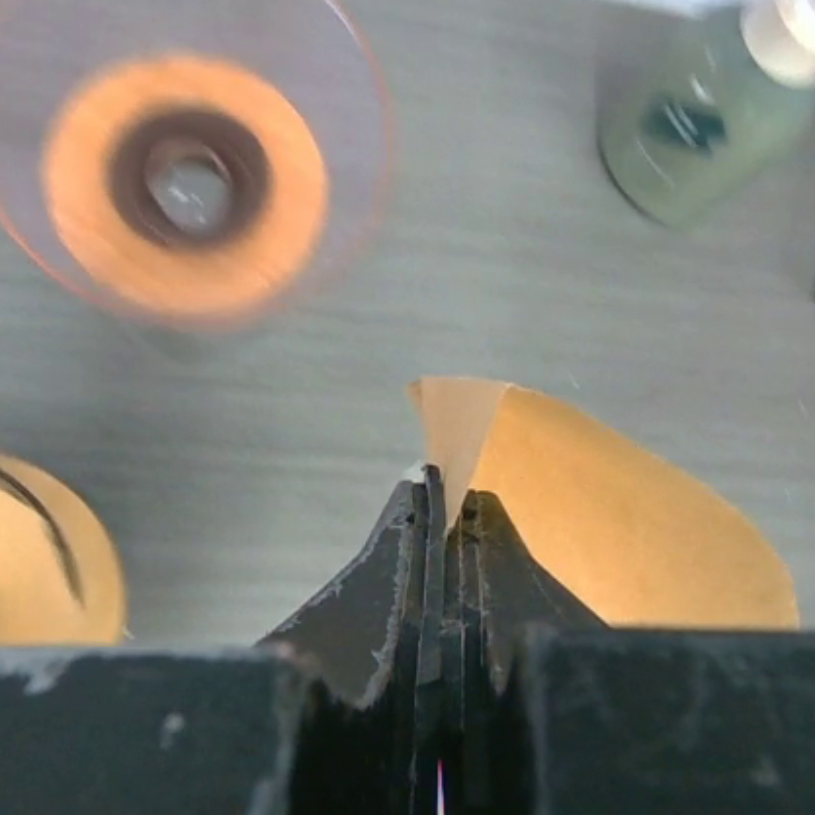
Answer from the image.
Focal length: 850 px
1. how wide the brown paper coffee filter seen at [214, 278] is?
3.9 inches
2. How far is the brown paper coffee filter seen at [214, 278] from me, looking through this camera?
12.2 inches
